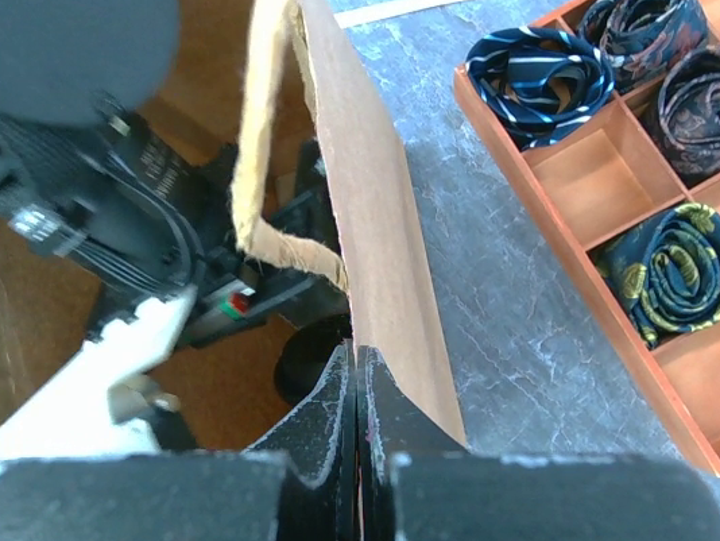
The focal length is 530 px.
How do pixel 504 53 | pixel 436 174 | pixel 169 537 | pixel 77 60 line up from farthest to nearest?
1. pixel 436 174
2. pixel 504 53
3. pixel 77 60
4. pixel 169 537

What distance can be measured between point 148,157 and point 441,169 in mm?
311

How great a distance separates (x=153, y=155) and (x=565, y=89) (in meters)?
0.365

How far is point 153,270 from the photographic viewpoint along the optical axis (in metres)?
0.188

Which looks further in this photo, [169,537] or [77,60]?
[77,60]

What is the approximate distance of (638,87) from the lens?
1.275ft

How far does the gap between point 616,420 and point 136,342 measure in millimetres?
359

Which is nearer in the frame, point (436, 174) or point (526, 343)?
point (526, 343)

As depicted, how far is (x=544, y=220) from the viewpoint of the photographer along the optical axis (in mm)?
405

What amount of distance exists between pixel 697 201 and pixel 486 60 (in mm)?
188

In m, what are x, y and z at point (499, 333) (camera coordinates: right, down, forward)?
(0.112, 0.051, 0.422)

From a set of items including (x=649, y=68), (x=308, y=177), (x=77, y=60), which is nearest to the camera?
(x=77, y=60)

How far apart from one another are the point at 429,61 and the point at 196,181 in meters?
0.337

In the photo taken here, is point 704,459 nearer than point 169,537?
No

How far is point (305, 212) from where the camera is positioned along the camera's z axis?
0.202 meters

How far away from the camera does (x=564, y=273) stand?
0.421 metres

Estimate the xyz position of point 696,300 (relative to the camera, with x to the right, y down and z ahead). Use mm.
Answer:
(229, 20, 353)

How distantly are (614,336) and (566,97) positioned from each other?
7.86 inches

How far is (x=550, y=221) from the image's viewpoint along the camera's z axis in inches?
15.45

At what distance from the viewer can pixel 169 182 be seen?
18.6 centimetres

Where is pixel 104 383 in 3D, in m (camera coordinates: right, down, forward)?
(-0.077, 0.034, 0.159)

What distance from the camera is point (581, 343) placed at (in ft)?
1.344

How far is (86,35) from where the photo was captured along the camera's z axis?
4.47 inches
